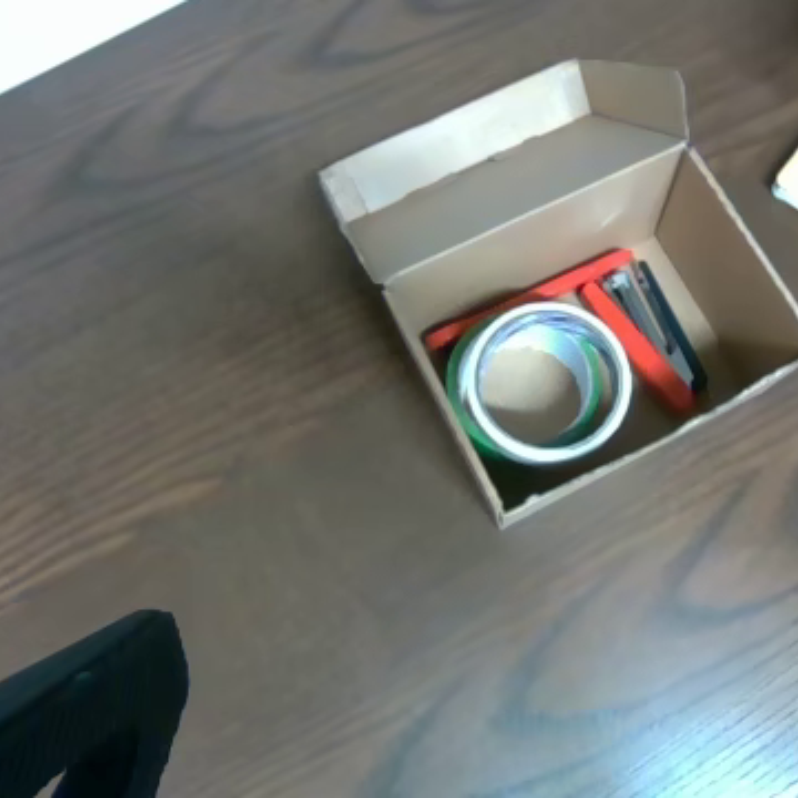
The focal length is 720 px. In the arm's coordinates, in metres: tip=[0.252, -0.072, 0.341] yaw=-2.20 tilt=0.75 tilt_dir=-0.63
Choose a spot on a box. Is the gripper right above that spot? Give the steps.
Box: at (553, 176)
Where the gripper would land: (508, 626)
Gap right in the picture ≈ 0.025 m
Gap up in the picture ≈ 0.257 m
Picture right, in the arm's axes = (cos(yaw), sin(yaw)) = (cos(-2.20), sin(-2.20)) = (-0.589, -0.808)
Picture up, in the arm's axes = (-sin(yaw), cos(yaw)) = (0.808, -0.589)
Move = gap right × picture right + gap up × picture up = 0.025 × (-0.589, -0.808) + 0.257 × (0.808, -0.589) = (0.193, -0.172) m
Goal = tip + move = (0.252, -0.072) + (0.193, -0.172) = (0.445, -0.244) m
Length of the move = √(0.193² + (-0.172)²) = 0.259 m
Lined up (within 0.02 m)? 0.259 ≥ 0.02, so no
